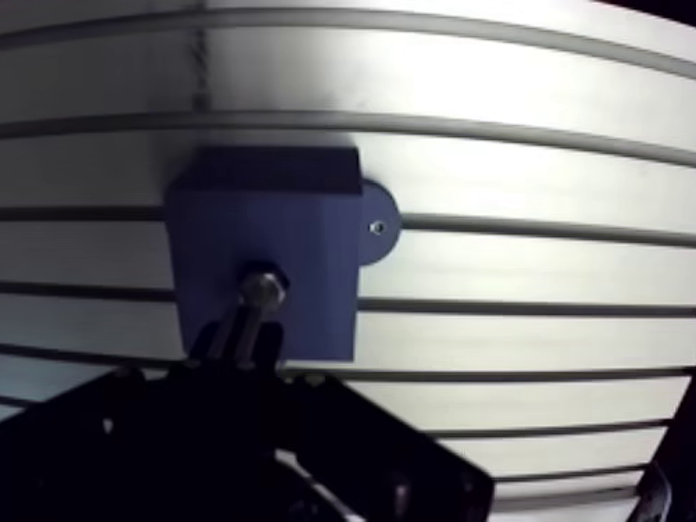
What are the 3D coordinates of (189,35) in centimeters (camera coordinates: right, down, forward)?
(-7.4, -10.7, 22.7)

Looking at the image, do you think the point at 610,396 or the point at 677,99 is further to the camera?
the point at 610,396

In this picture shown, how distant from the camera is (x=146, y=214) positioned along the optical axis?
27.2 centimetres

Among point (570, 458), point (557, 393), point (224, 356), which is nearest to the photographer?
point (224, 356)

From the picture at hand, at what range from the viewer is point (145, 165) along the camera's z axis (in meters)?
0.26

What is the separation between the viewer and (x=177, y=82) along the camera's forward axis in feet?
0.78

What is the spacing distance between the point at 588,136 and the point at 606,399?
0.18 metres

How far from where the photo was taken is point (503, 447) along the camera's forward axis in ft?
1.13

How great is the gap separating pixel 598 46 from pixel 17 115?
306 millimetres

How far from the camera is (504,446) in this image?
0.34 m

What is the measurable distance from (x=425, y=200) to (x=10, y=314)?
26.9 centimetres

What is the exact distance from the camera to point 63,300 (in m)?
0.29

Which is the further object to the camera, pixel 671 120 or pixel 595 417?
pixel 595 417

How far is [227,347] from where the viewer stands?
0.15 meters

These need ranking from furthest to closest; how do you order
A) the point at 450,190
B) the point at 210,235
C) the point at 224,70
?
the point at 450,190 > the point at 224,70 > the point at 210,235

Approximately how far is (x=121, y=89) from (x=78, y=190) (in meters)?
0.06

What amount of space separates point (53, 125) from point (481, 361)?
281 mm

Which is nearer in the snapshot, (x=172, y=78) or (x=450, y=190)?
(x=172, y=78)

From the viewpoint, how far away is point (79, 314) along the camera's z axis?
29.5 cm

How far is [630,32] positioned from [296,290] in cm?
20.7

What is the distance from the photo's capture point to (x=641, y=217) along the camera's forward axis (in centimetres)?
26.7

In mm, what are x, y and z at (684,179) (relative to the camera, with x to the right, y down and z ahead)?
(191, -47, 257)

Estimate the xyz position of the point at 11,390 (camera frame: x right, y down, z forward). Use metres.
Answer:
(-0.246, 0.094, 0.325)
